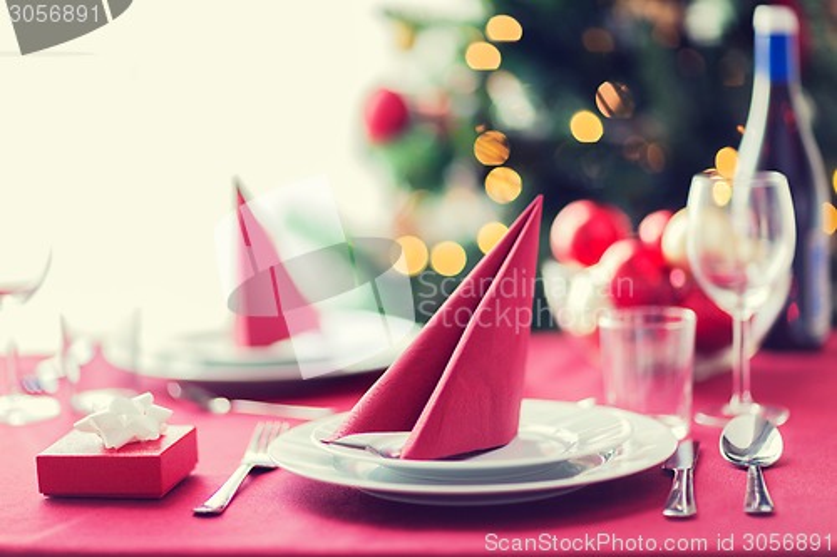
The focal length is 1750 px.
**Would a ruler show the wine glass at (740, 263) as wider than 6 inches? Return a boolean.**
False

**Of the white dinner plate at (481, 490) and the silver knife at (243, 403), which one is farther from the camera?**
The silver knife sits farther back.

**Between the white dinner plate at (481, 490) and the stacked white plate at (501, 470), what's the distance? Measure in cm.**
roughly 4.1 centimetres

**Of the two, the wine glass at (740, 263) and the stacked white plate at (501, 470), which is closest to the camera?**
It's the stacked white plate.

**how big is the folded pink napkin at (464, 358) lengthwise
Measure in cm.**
Estimated 19.8 centimetres.

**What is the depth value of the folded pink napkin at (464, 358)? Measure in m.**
Close to 1.180 metres.

